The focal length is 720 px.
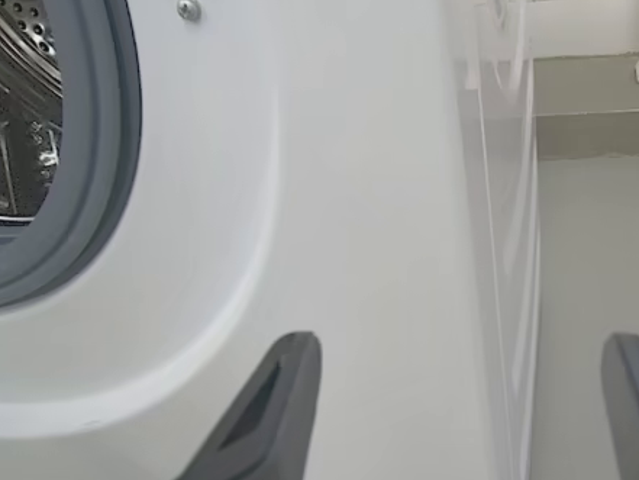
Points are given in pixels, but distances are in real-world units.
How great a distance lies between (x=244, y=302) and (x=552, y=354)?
428 millimetres

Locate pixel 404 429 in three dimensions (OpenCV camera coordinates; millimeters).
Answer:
(40, 90, 338)

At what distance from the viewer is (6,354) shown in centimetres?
41.2

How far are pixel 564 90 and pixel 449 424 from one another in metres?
0.80

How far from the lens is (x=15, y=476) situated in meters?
0.45

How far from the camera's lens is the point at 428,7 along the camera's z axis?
0.733 ft

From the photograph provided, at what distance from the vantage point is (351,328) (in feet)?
1.02

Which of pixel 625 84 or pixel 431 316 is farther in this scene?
pixel 625 84

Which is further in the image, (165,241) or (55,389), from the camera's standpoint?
(55,389)

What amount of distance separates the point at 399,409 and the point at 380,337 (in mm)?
45

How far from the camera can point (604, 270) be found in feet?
2.50

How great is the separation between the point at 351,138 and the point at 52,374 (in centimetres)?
24.2

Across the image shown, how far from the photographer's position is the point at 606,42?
1018 millimetres

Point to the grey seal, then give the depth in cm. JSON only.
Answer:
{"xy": [92, 81], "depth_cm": 29.0}

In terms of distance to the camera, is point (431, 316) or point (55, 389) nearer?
point (431, 316)

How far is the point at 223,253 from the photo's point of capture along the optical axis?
324mm

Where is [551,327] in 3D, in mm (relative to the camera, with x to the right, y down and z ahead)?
(230, 87, 692)

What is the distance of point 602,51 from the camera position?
102.9cm
